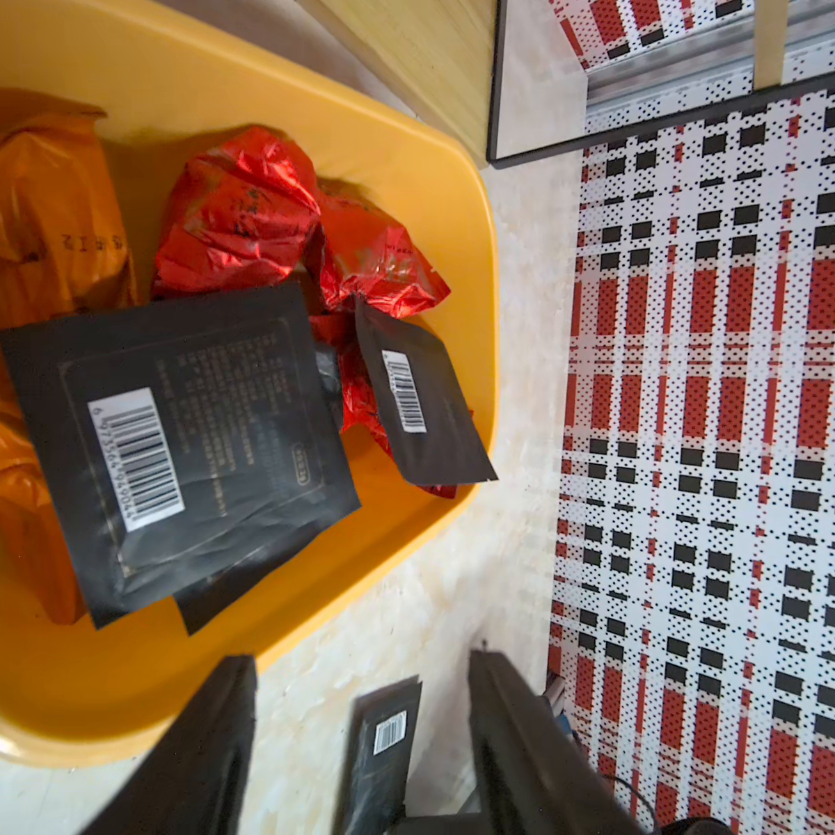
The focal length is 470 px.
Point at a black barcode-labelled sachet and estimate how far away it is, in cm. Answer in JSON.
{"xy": [128, 424], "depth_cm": 13.2}
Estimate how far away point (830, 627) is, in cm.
48.5
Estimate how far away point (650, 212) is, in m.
0.577
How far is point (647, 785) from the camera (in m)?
0.596
